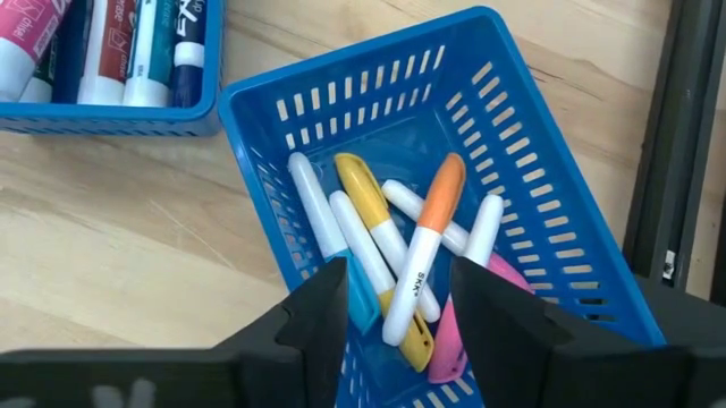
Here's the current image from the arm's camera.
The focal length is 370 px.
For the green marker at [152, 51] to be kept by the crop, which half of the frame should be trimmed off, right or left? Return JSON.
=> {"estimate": "right"}
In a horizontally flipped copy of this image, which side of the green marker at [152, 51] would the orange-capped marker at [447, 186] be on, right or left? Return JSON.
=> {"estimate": "left"}
